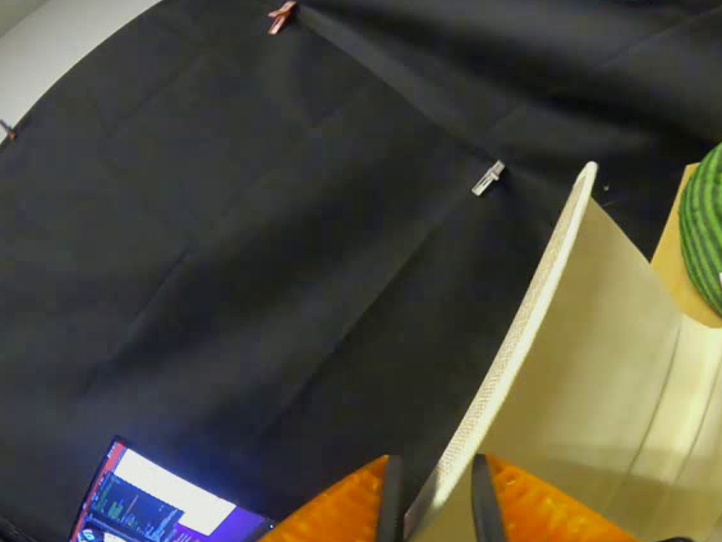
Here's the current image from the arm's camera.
**Between the lit display screen near x=156, y=518 and pixel x=281, y=64, what's closest to the camera? Tell me briefly.**
The lit display screen near x=156, y=518 sits closer.

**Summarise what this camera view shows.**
The tilted view shows a large dark sheet with a few small clips on it, and a lit display at the lower left. Orange gripper fingers reach in from the bottom beside a cream-coloured panel, and a rounded, textured green object is partly visible at the right edge.

**farther from camera: pixel x=137, y=483 or pixel x=713, y=233? Tell me briefly.**
That would be pixel x=137, y=483.

**Less than 20 cm from the camera: is that where pixel x=691, y=61 is?**
no

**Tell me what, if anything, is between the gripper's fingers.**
The pale edge of a thin, cream-coloured panel runs between the fingers, though it isn't clear whether they are gripping it.

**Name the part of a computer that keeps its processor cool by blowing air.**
The cooling fan

**Using depth, how far is pixel x=713, y=233 from the lit display screen near x=156, y=518? (Unit: centimeters) Tell me briefly.**
About 109.5 cm apart.

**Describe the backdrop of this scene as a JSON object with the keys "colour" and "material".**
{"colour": "black", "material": "fabric-like sheet"}

